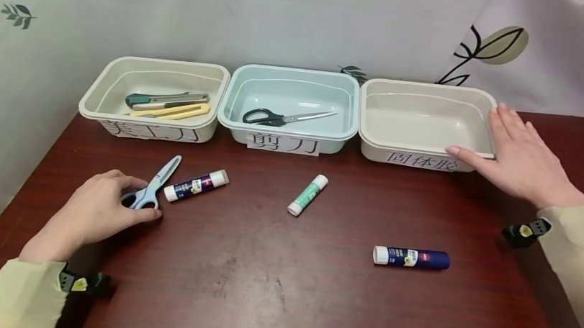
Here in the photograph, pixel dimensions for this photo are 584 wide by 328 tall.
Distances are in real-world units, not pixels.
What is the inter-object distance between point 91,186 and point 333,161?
0.361 meters

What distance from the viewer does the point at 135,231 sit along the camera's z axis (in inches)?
19.23

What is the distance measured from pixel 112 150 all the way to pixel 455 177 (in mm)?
581

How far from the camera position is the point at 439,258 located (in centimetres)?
45.7

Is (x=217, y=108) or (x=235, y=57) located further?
(x=235, y=57)

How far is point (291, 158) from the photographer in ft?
1.882

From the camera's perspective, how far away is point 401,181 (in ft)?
1.810

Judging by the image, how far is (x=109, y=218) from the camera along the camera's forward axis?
41.6cm

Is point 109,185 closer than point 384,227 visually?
Yes

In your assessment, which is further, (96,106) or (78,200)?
(96,106)

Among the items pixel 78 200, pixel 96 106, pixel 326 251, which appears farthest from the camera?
pixel 96 106

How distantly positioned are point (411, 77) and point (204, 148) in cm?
40.2

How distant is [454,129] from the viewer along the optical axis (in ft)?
1.996

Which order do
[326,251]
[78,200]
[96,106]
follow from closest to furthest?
[78,200] < [326,251] < [96,106]

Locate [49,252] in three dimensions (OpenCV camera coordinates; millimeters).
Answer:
(-261, 104, 366)

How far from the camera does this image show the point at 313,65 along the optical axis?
1.947 ft

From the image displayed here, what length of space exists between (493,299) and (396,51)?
0.427 m

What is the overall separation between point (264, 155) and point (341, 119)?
0.510ft

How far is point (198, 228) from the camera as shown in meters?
0.501

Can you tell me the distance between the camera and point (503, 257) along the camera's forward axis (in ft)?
1.577

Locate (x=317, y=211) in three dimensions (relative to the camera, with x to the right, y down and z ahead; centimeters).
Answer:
(4.0, 8.1, 52.3)

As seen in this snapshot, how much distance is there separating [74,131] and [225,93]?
0.948 feet

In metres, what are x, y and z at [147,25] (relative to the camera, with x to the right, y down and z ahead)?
(-0.251, -0.267, 0.552)
